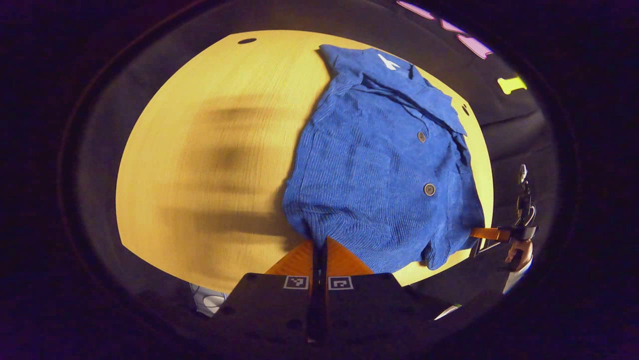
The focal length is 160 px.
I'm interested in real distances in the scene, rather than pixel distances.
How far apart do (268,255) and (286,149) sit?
0.15 metres

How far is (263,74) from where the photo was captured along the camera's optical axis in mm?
201

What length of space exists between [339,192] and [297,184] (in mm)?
51

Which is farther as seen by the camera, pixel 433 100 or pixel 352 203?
pixel 433 100

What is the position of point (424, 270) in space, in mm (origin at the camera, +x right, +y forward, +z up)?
(216, 236, -199)

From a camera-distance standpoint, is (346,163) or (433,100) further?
(433,100)

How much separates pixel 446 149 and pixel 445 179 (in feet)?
0.29

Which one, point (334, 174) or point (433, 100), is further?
point (433, 100)

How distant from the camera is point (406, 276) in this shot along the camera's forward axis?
226 millimetres

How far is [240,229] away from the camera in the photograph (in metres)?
0.17

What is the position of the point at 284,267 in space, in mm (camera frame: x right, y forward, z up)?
(-24, 92, -62)

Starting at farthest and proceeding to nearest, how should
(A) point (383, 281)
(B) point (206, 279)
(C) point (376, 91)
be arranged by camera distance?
(C) point (376, 91)
(B) point (206, 279)
(A) point (383, 281)

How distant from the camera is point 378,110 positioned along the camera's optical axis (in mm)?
233

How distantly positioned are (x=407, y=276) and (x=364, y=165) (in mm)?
253

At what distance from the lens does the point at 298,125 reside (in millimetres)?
202

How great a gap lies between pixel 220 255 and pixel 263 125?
0.20 metres

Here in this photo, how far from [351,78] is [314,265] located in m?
0.30

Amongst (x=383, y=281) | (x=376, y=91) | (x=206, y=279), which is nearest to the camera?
(x=383, y=281)

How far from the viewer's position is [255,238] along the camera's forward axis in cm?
17.4

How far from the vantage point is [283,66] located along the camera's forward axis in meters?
0.21

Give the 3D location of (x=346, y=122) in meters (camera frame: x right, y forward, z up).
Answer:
(0.038, 0.213, 0.104)

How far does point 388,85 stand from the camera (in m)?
0.23

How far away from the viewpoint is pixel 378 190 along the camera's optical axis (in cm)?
21.0
